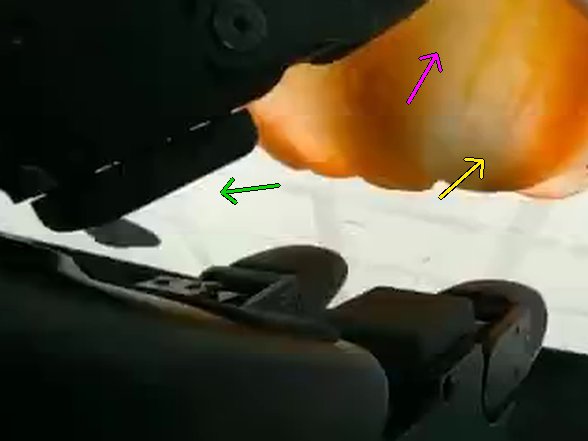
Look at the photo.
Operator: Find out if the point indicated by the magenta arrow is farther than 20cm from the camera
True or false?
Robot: False.
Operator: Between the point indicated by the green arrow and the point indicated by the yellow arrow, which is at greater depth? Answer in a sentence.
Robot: The farther one is the point indicated by the green arrow.
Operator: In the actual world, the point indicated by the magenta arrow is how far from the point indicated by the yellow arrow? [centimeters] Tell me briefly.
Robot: Approximately 2.9cm.
